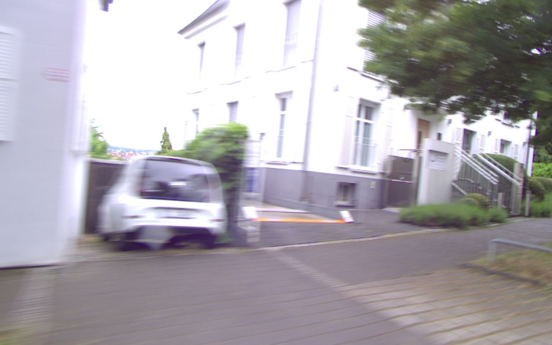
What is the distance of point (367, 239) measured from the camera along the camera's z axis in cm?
733

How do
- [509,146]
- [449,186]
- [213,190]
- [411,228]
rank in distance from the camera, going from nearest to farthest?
1. [213,190]
2. [411,228]
3. [449,186]
4. [509,146]

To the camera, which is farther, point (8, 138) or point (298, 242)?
point (298, 242)

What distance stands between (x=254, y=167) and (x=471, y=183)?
30.8 feet

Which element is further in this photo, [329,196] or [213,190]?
[329,196]

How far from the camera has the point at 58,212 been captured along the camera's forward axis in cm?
479

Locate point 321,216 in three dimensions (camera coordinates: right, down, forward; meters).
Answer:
(1.00, 0.95, 8.69)

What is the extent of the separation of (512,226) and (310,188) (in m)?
5.38

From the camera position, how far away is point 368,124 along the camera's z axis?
44.3ft

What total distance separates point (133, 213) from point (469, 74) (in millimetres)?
5180

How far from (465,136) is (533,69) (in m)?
12.7

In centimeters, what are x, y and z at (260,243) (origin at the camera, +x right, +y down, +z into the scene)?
(-26, 114, 656)

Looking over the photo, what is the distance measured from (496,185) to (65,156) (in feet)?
45.2

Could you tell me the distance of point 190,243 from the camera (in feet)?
23.8

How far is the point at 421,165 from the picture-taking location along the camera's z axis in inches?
484

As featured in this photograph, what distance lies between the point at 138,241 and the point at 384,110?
31.3 feet

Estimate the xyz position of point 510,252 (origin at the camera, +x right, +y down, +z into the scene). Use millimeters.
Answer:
(3887, 1279, 6520)

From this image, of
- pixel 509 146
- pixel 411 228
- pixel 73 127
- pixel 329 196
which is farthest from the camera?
pixel 509 146

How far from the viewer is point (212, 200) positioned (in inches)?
249

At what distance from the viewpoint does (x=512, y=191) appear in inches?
521

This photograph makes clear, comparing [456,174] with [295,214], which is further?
[456,174]

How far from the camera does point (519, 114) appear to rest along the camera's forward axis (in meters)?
8.57

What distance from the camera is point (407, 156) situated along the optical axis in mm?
13897
